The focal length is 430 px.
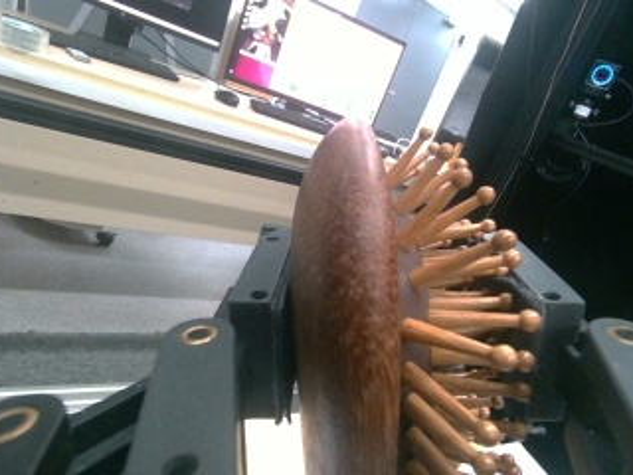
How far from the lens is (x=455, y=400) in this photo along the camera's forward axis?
3.13 inches

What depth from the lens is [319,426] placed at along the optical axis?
0.072 m

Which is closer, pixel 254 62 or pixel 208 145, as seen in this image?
pixel 208 145

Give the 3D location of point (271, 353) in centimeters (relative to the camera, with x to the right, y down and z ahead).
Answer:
(-0.8, 2.1, 8.0)

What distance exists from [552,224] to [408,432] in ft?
4.917

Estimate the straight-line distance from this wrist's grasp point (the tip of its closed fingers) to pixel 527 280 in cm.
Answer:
3.7

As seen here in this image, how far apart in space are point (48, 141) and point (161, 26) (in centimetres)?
54.9

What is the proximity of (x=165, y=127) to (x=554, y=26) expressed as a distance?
3.591ft

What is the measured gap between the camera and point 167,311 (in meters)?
1.535

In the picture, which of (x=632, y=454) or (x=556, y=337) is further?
(x=556, y=337)

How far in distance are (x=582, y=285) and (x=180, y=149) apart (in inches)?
47.17

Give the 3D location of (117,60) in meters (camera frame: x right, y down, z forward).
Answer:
(-0.568, -0.509, 1.256)

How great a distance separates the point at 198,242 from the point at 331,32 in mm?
1099

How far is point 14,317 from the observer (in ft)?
4.170

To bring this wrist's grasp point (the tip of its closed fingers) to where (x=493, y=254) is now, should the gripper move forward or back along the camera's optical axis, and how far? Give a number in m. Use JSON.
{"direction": "back", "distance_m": 0.024}

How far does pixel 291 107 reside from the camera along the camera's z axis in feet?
5.309

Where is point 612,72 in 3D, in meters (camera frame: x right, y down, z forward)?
(0.853, -0.477, 1.176)

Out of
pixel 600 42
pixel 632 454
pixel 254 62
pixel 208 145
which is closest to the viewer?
pixel 632 454

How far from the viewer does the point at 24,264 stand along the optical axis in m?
1.485

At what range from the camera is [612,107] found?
120.6 cm

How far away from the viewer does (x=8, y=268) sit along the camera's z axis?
1.438m

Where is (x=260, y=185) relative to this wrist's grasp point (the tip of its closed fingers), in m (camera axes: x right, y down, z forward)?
(-0.194, -0.173, 1.266)

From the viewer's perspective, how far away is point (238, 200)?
1.381m

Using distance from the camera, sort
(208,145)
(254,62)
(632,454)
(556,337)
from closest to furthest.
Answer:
(632,454) → (556,337) → (208,145) → (254,62)

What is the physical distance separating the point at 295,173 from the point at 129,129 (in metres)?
0.371

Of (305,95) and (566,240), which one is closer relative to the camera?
(566,240)

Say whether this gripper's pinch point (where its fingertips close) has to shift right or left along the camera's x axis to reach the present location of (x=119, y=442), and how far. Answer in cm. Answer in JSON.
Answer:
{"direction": "left", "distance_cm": 4.7}
